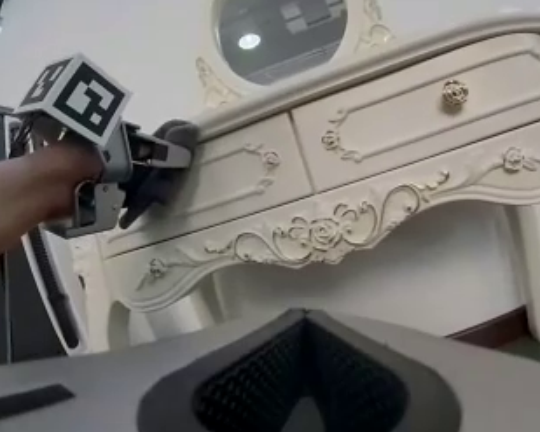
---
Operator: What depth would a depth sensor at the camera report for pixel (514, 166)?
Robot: About 0.224m.
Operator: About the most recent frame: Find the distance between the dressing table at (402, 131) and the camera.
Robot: About 0.285m.
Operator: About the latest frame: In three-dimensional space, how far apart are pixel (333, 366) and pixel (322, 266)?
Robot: About 0.673m.
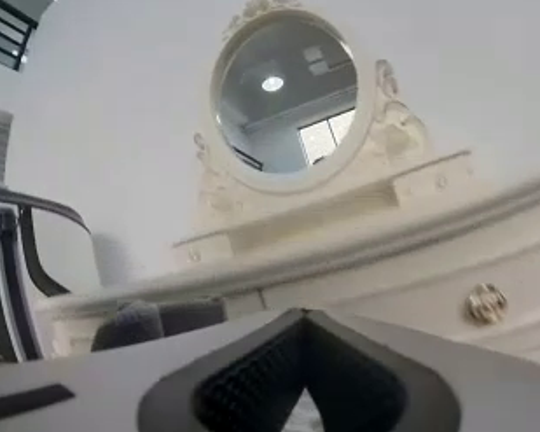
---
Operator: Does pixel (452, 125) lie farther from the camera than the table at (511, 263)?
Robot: Yes.
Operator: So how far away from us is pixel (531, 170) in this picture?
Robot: About 0.147m.
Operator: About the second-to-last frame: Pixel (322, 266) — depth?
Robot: About 0.748m.
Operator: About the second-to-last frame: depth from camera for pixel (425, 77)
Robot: About 0.262m.
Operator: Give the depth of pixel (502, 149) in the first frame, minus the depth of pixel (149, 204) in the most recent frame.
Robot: -0.650m.
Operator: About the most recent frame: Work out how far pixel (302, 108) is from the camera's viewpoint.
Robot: About 0.716m.
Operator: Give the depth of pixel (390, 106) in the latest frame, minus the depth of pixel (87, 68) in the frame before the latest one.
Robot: 0.380m.
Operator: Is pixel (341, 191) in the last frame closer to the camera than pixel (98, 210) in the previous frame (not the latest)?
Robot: No.
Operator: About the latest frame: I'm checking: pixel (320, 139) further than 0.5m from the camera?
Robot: Yes.
